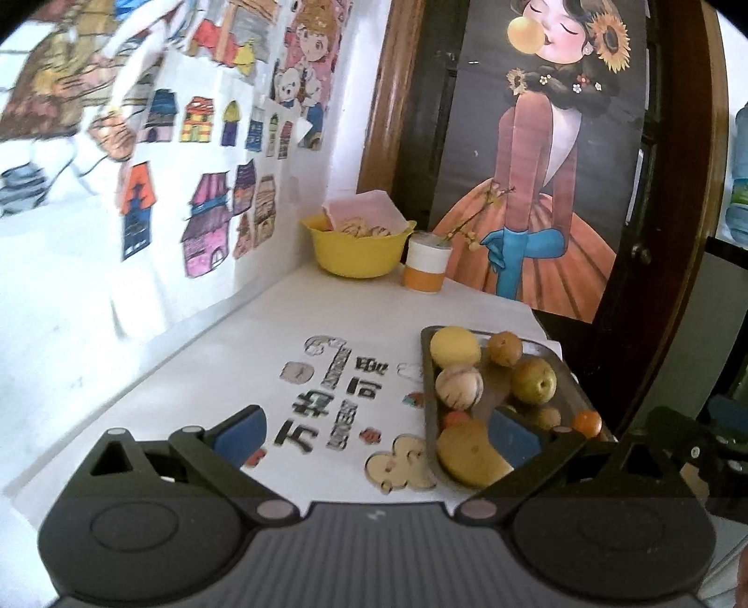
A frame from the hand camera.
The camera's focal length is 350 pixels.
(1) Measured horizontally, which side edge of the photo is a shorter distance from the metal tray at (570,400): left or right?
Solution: Right.
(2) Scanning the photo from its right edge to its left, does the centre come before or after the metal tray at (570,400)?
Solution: After.
